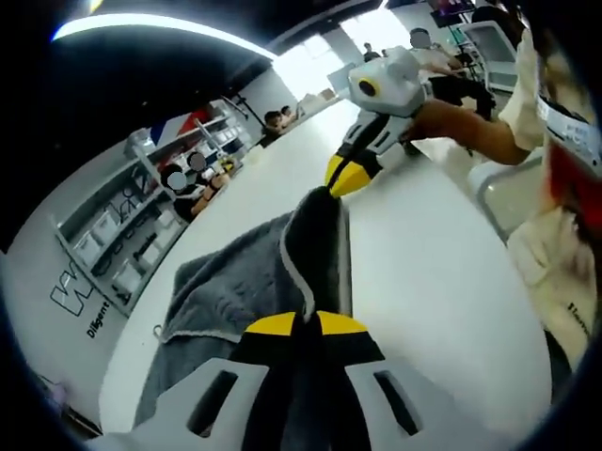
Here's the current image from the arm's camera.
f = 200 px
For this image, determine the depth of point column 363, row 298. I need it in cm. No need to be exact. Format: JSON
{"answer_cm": 13}
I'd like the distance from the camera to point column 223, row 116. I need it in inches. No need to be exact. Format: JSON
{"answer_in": 143}
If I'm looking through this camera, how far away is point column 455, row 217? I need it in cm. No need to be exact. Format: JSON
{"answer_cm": 12}
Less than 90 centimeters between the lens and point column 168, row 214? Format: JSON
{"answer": false}
